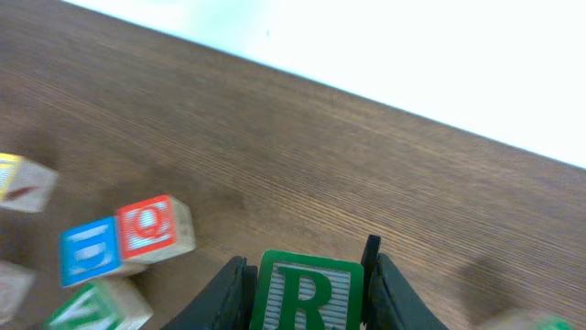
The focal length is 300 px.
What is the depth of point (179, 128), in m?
0.222
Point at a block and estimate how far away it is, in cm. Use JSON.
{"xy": [156, 225], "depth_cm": 16.5}
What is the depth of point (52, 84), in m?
0.243
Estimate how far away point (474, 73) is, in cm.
21.8
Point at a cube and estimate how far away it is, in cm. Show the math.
Pixel: (88, 242)
Opposite edges: (93, 222), (103, 275)
Size in the image = √((103 − 93)² + (275 − 222)²) = 54 px
True size ≈ 3.0 cm
Depth = focal length × true size ÷ size in the image = 300 × 3.0 ÷ 54 = 16.7 cm
